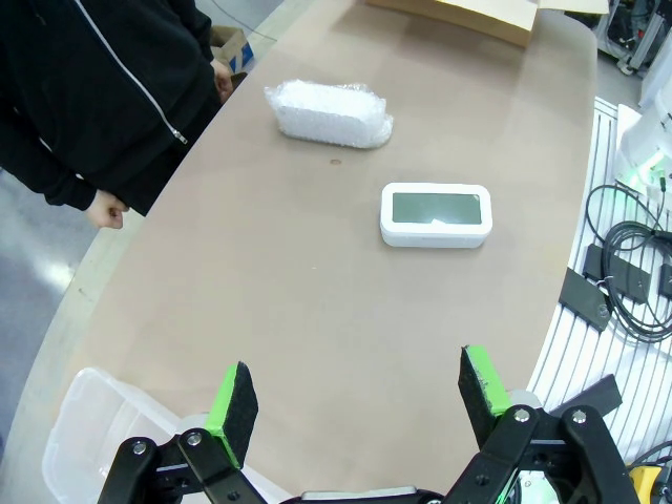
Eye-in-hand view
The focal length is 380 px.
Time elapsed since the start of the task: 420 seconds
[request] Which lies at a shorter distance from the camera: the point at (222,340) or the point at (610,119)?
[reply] The point at (222,340).
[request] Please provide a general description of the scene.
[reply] A tan table with a curved edge holds several items, and a person in dark clothing stands beside it. Two black gripper fingers with green parts extend into view from the bottom. Coiled black cables lie on a ridged surface to the right.
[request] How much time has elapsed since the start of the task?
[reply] The elapsed time is 420 seconds.
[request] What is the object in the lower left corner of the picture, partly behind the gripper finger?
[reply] It is a translucent plastic container.
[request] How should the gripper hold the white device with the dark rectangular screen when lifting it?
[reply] Gently, by its sides, avoiding the screen.
